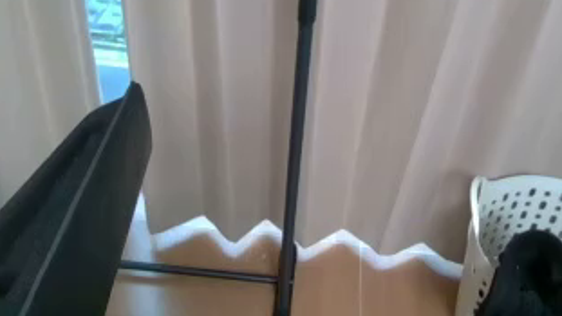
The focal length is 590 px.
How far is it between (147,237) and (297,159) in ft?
2.06

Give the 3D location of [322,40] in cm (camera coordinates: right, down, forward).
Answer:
(7.6, -21.1, 105.1)

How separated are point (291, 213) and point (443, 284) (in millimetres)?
539

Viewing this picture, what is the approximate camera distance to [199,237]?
4.903 ft

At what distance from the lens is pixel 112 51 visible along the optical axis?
1.18 meters

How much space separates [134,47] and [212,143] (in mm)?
279

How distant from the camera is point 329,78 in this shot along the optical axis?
1120 millimetres

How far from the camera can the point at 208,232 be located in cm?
150.3

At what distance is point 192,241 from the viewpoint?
1.48 m

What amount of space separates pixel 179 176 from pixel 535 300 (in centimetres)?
79.0

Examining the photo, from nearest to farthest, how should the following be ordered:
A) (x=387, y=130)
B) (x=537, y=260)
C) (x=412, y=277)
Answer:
(x=537, y=260)
(x=387, y=130)
(x=412, y=277)

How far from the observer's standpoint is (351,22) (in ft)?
3.47

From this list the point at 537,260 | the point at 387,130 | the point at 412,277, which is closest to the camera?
the point at 537,260

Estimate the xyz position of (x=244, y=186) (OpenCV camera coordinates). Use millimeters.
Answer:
(-80, 65, 1360)

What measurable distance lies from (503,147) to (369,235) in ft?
1.35

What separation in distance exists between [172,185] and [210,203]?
109 mm

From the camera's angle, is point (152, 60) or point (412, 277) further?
point (412, 277)

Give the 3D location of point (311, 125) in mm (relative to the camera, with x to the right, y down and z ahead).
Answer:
(64, -67, 1193)

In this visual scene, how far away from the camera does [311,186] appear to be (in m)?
1.31

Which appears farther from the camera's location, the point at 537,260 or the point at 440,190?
the point at 440,190

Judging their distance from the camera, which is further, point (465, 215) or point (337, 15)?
point (465, 215)

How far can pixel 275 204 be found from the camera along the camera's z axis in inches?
56.71

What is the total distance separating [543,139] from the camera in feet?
3.88
